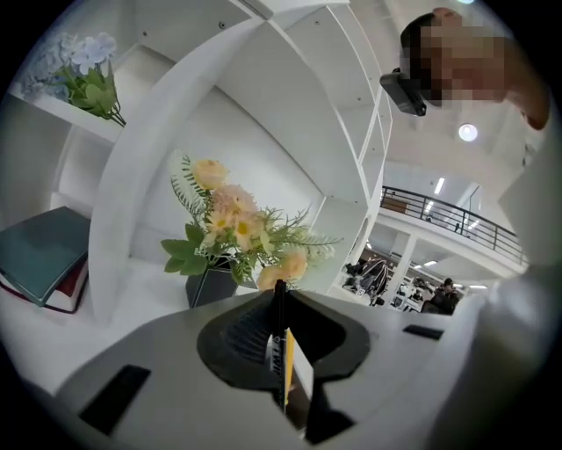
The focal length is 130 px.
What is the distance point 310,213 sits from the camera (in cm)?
68.4

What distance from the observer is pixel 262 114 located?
0.314m

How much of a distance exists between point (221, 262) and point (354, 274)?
141.3 cm

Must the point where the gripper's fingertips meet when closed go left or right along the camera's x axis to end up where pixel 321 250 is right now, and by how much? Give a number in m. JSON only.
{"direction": "right", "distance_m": 0.170}

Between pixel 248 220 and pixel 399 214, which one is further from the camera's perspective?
pixel 399 214

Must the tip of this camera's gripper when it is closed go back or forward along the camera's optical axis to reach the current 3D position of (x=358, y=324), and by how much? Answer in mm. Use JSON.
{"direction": "back", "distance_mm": 65}

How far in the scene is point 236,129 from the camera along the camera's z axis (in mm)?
328

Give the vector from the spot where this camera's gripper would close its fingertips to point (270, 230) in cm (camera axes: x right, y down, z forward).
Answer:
(-1.7, -4.8, 1.8)

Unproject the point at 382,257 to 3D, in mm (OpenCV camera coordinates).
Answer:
(3805, 1189, 4171)

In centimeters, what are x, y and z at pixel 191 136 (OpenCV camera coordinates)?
(-22.6, -22.6, 26.2)

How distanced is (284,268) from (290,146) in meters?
0.430

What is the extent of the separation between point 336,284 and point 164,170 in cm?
129.4

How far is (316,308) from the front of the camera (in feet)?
0.227

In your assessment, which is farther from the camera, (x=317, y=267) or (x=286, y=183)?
(x=317, y=267)

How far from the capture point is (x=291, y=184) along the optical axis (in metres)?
0.537

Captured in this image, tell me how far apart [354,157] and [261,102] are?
0.292 m

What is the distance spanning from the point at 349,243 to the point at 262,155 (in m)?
0.525

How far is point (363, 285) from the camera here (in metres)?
1.063

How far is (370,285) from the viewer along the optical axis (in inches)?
44.59

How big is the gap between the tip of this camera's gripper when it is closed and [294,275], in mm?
43

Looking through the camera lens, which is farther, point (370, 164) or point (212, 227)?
point (370, 164)

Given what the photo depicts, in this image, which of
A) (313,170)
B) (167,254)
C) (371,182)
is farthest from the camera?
(371,182)

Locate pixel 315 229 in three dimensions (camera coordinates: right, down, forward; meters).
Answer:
(0.190, 0.025, 0.703)

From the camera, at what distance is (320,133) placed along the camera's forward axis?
0.298m

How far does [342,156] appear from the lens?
1.136ft

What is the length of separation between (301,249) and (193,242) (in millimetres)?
134

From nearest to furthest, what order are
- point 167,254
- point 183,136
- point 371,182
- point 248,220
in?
point 248,220, point 183,136, point 167,254, point 371,182
